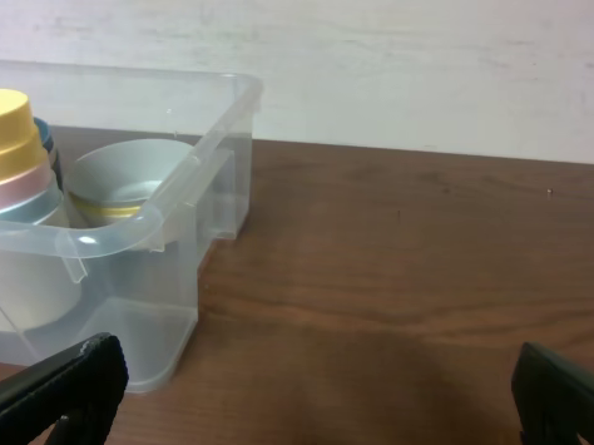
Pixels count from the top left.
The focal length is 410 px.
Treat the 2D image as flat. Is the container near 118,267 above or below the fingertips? In the 2D image, the container near 118,267 is above the fingertips.
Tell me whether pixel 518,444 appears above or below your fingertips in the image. In the image, pixel 518,444 is below the fingertips.
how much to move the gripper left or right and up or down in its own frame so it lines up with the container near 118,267 The sideways and vertical offset from the gripper's axis to the container near 118,267 is 94 millimeters left and 28 millimeters down.
